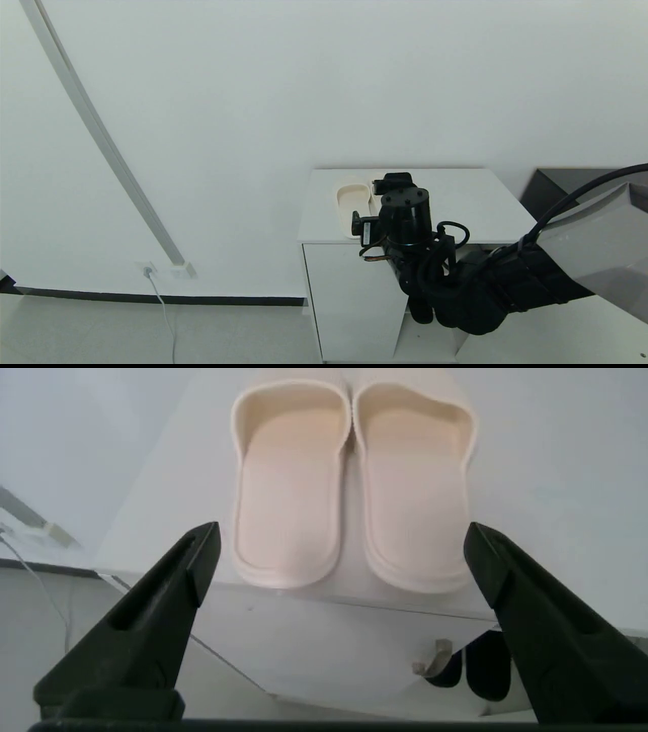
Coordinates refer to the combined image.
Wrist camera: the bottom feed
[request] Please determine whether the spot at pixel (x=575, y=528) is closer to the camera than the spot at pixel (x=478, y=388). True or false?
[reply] True.
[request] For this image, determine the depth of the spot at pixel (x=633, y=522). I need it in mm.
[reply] 242 mm.
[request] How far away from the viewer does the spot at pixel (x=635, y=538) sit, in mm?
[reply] 232 mm.
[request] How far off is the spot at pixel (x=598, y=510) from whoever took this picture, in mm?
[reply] 250 mm.
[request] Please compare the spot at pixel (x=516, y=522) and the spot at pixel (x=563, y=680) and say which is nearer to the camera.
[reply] The spot at pixel (x=563, y=680).
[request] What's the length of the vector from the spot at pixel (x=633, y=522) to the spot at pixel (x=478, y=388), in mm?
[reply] 173 mm.
